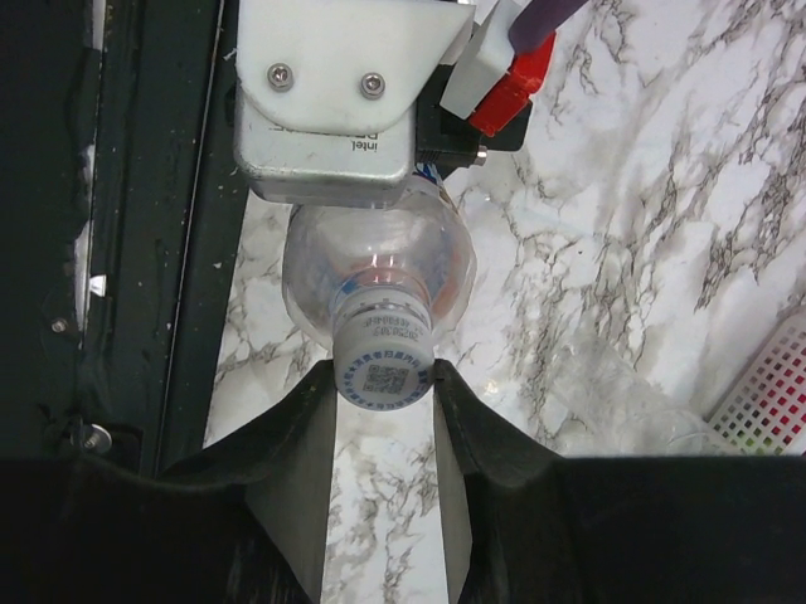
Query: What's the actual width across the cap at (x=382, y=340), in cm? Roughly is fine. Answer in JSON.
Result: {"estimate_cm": 3}
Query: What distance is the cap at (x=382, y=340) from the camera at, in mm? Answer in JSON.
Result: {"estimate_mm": 130}
